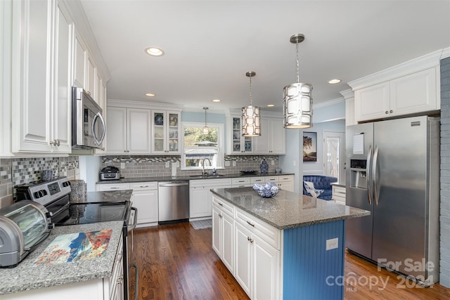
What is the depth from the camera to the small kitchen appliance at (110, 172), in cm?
402.0
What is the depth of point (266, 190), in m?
2.402
